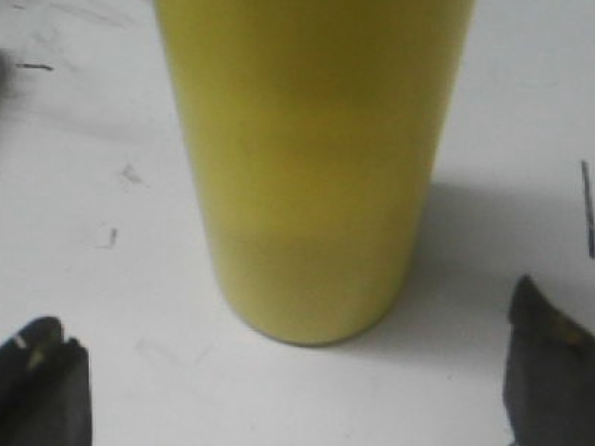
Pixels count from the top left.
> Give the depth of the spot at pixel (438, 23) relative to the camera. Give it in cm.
12.2 centimeters.
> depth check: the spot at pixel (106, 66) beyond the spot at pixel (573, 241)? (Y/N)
Y.
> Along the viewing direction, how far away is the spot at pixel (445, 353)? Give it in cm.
21.8 centimeters.
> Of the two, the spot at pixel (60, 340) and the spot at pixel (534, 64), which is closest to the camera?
The spot at pixel (60, 340).
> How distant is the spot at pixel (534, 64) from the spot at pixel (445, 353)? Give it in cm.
12.8 centimeters.
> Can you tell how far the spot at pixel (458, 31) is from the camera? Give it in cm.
13.4 centimeters.
